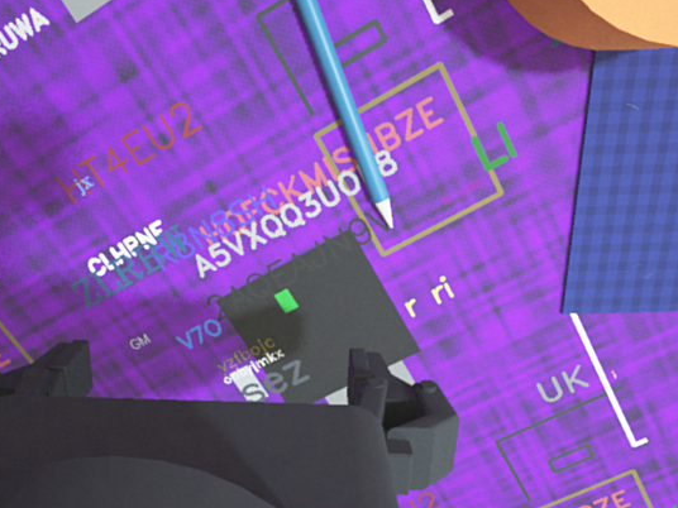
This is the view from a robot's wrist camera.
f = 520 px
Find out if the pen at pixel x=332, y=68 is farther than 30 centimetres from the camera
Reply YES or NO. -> NO
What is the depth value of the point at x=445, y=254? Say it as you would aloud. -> twenty-three centimetres
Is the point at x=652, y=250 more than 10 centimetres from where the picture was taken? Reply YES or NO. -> YES
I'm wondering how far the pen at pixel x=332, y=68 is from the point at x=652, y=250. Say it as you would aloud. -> sixteen centimetres
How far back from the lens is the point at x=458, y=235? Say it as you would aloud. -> twenty-three centimetres
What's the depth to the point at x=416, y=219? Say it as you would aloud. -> twenty-two centimetres
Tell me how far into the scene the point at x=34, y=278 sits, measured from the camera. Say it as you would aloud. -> twenty-three centimetres
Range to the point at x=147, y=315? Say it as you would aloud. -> twenty-four centimetres
